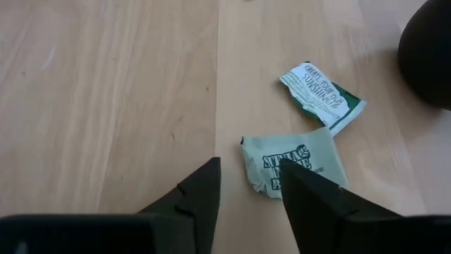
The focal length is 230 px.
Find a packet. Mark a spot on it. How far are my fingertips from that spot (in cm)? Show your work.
Where the fingertips would meet: pixel (246, 166), depth ≈ 10.9 cm
Packet: pixel (326, 101), depth ≈ 14.2 cm
Forward = object depth − fingertip depth = 14.2 − 10.9 = 3.3 cm
Right of the fingertips ≈ 5.3 cm
Down from the fingertips ≈ -3.5 cm
Distance = √(forward² + right² + down²) = √(3.3² + 5.3² + (-3.5)²) = 7.2 cm
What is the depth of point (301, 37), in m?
0.17
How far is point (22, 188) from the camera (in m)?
0.08
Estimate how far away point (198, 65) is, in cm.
12.7
